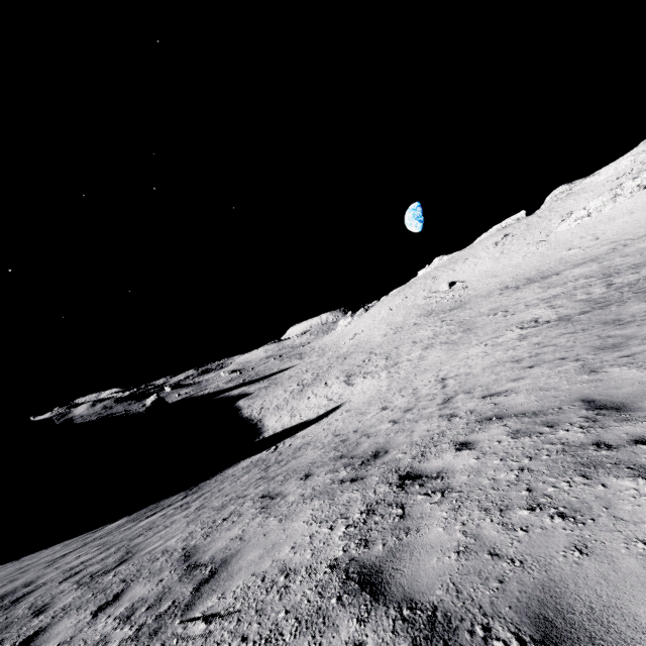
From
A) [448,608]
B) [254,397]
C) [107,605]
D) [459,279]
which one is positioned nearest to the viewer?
[448,608]

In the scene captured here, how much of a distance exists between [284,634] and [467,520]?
188cm

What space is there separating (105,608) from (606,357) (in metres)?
9.90

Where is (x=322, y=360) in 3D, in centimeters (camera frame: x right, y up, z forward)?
(-10, -735, 6272)

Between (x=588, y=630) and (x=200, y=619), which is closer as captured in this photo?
(x=588, y=630)

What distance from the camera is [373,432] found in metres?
10.3

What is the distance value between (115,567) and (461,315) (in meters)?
36.6

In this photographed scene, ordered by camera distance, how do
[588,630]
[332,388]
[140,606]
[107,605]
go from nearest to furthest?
[588,630], [140,606], [107,605], [332,388]

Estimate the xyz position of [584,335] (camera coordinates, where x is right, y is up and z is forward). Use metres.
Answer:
(8.14, -0.39, 10.04)

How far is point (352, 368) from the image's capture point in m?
39.8

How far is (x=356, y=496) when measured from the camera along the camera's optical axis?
4.99 metres

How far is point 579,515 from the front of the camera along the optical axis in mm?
2596

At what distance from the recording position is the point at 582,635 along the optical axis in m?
1.74

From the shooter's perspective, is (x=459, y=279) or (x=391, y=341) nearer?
(x=391, y=341)

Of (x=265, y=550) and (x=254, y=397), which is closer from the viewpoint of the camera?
(x=265, y=550)

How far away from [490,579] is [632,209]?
5304 centimetres

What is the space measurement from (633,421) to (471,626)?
10.7 feet

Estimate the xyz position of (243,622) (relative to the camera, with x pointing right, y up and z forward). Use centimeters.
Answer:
(-73, -277, 299)

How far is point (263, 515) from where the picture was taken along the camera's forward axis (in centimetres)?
600

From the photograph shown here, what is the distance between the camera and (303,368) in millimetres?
64812

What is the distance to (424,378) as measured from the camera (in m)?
19.2

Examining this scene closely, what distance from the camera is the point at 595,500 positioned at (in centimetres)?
270

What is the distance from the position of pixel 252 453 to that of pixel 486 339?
18721 millimetres
